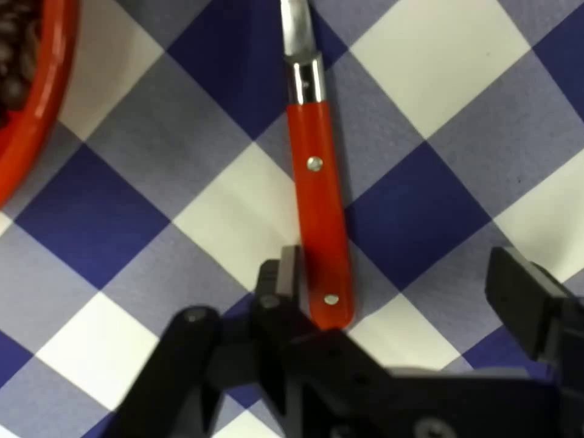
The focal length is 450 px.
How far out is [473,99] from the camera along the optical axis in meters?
0.15

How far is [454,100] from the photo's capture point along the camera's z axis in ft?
0.48

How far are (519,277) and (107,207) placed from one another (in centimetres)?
14.3

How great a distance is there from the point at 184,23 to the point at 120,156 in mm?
50

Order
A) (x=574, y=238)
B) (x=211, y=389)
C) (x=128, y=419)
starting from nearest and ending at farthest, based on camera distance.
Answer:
(x=128, y=419), (x=211, y=389), (x=574, y=238)

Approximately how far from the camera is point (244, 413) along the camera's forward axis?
19.3 centimetres

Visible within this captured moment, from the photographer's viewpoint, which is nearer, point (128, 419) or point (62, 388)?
point (128, 419)

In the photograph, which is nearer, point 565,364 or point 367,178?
point 565,364

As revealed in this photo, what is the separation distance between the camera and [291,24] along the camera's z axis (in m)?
0.14

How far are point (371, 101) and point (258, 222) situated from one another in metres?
0.06

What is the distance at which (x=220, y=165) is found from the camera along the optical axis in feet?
0.52

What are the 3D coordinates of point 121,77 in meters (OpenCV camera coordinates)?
(-0.056, -0.046, 0.149)

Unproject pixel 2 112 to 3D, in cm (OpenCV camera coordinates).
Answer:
(-8.9, -3.3, 14.1)

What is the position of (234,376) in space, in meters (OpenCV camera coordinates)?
(-0.015, 0.040, 0.114)

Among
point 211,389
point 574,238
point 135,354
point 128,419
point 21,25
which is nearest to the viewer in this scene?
point 128,419

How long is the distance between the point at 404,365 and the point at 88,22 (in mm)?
170

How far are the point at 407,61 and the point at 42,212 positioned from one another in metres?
0.14

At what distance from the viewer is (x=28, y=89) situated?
0.14m

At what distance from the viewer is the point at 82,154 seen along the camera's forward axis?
0.16m

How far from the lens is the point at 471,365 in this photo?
0.596 ft

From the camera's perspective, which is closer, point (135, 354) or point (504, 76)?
point (504, 76)

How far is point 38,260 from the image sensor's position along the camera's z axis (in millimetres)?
173
